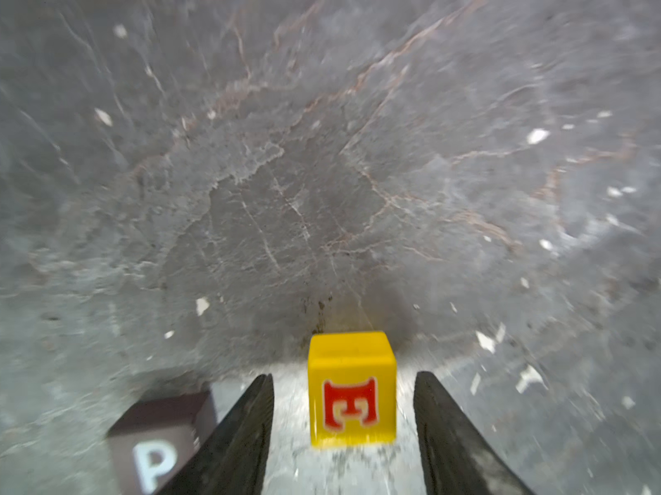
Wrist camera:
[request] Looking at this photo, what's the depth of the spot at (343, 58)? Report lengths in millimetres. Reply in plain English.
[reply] The camera is separated from the spot at (343, 58) by 90 millimetres.
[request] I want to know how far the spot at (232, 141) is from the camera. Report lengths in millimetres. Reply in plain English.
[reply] The distance from the camera to the spot at (232, 141) is 95 millimetres.
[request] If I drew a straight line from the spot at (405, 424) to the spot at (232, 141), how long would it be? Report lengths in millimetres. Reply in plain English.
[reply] The actual distance between the spot at (405, 424) and the spot at (232, 141) is close to 120 millimetres.
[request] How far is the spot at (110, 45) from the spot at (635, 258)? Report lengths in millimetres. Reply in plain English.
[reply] The distance of the spot at (110, 45) from the spot at (635, 258) is about 199 millimetres.
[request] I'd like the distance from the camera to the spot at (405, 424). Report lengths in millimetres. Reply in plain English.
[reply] As far as I can tell, the spot at (405, 424) is 112 millimetres from the camera.
